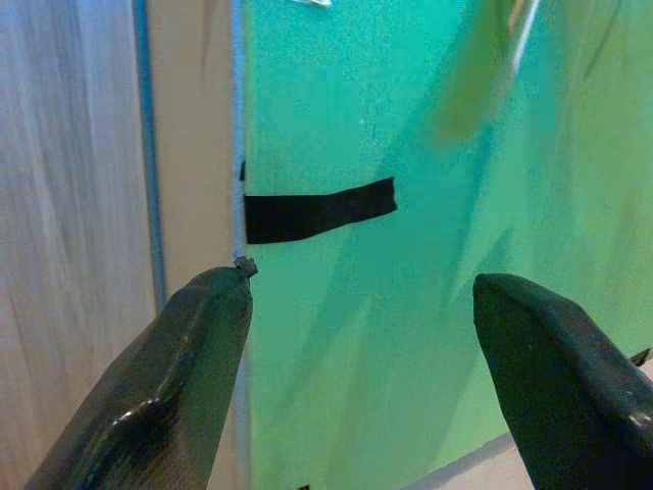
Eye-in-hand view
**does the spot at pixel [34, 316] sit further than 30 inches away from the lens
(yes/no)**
no

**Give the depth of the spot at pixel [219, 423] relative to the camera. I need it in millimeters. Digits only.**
78

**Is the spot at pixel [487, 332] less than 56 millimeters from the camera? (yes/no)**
no

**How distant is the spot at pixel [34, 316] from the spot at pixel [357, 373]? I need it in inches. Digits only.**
9.6

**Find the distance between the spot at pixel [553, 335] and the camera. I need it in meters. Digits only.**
0.069

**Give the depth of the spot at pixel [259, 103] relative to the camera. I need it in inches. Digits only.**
4.9

